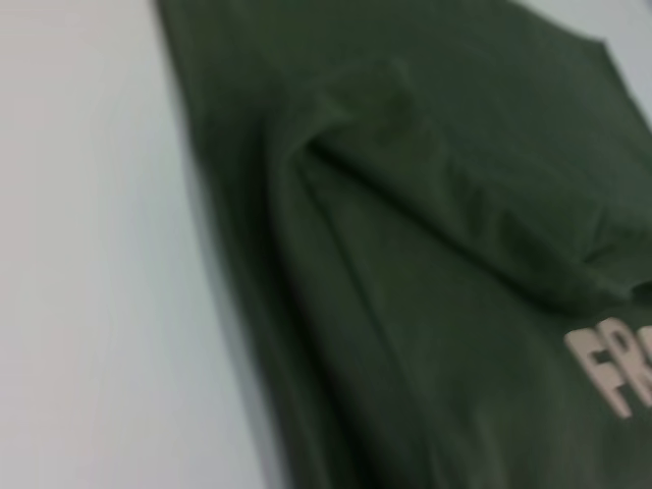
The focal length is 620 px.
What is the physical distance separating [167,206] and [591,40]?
1.915 ft

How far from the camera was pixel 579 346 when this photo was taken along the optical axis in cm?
31.5

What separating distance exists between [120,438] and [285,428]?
0.172ft

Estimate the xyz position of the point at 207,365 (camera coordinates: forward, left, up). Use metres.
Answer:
(0.193, 0.035, -0.036)

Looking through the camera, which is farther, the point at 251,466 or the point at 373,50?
the point at 373,50

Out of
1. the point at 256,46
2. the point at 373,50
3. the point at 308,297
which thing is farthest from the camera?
the point at 373,50

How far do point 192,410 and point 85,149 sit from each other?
0.094m

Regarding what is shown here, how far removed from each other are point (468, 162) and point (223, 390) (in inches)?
8.47

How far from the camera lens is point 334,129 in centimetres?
28.7

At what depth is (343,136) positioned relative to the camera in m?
0.290

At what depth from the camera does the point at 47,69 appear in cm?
21.7

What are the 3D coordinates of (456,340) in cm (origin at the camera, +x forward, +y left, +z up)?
(26.0, -5.8, -3.9)

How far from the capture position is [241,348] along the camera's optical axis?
20.3 centimetres

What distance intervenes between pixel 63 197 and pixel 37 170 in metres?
0.011

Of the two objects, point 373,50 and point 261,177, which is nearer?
point 261,177

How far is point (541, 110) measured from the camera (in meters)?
0.466

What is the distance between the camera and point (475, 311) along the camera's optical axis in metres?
0.280

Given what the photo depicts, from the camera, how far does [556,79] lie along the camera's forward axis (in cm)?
52.2

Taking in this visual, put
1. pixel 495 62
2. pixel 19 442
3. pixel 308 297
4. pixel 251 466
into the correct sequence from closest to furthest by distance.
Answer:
1. pixel 19 442
2. pixel 251 466
3. pixel 308 297
4. pixel 495 62

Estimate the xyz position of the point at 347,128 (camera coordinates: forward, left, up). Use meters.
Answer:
(0.295, -0.014, 0.057)

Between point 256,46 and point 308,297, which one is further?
point 256,46

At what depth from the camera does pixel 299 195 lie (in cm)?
25.1

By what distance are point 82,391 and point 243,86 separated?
0.159m
